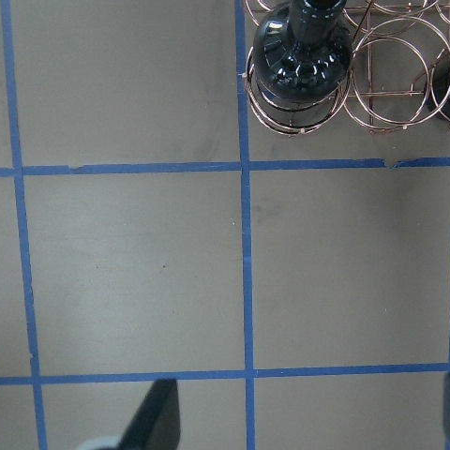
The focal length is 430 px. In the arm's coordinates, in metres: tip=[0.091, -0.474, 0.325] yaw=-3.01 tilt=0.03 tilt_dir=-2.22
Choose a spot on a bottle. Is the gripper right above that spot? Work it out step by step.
Bottle: at (302, 42)
Where the gripper would land: (282, 255)
Gap right in the picture ~ 0.008 m
Gap up in the picture ~ 0.162 m
Picture right, in the arm's axes = (cos(yaw), sin(yaw)) = (cos(-3.01), sin(-3.01)) = (-0.991, -0.131)
Picture up, in the arm's axes = (-sin(yaw), cos(yaw)) = (0.131, -0.991)
Move = gap right * picture right + gap up * picture up = 0.008 * (-0.991, -0.131) + 0.162 * (0.131, -0.991) = (0.013, -0.162) m
Target = tip + move = (0.091, -0.474) + (0.013, -0.162) = (0.104, -0.636) m
Length of the move = sqrt(0.013**2 + (-0.162)**2) = 0.163 m
Lined up (within 0.02 m)? 0.163 >= 0.02, so no
